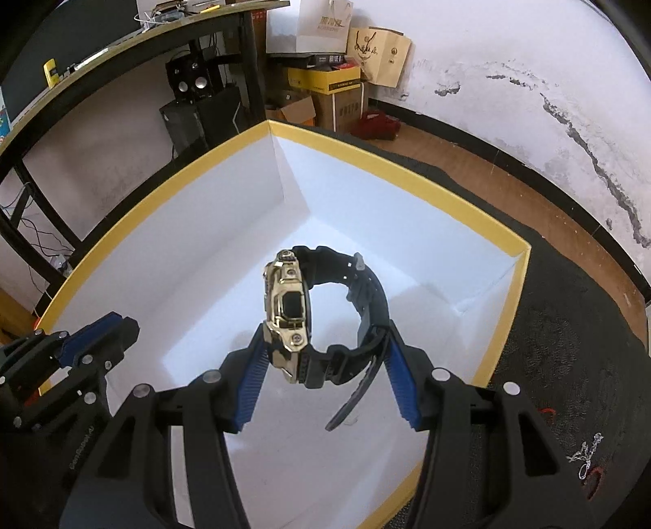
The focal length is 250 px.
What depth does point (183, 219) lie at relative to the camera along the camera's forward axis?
7.55 inches

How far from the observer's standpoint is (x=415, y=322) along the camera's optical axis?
0.20 metres

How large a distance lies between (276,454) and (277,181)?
26.2cm

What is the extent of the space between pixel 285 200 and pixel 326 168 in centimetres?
9.9

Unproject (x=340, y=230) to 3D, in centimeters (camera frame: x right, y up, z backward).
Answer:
(1.4, 3.7, -25.6)

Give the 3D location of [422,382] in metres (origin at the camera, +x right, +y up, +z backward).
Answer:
(0.032, -0.039, -0.073)

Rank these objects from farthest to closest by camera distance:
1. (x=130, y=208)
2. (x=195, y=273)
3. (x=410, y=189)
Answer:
(x=130, y=208), (x=195, y=273), (x=410, y=189)

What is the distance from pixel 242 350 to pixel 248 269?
15.6 centimetres

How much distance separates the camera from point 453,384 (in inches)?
2.71

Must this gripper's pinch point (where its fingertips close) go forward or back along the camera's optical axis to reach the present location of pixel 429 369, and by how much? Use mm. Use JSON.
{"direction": "back", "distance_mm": 50}

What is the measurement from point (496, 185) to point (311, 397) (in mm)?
1318

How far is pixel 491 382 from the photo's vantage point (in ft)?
0.56

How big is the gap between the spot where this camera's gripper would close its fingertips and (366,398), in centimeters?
8.3

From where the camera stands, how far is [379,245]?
0.739 feet

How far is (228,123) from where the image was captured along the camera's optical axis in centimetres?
79.1

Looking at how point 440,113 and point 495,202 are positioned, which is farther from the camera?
point 440,113

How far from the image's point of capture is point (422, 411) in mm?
63

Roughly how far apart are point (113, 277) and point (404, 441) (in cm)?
27.1

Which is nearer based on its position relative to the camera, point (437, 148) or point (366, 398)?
point (366, 398)

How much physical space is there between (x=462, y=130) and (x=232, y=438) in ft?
5.11

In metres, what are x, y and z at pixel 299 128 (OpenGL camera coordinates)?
(-0.024, 0.116, -0.187)

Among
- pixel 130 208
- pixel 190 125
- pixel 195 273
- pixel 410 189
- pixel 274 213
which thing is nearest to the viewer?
pixel 410 189

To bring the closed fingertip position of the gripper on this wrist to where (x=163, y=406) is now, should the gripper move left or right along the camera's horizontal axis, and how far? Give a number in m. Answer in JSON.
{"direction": "left", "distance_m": 0.055}

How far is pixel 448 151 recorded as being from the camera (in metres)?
1.16

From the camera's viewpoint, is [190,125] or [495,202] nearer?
[190,125]

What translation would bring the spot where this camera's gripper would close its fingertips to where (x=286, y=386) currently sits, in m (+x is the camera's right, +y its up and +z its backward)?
(-0.033, -0.058, -0.050)

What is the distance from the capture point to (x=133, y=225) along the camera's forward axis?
0.15m
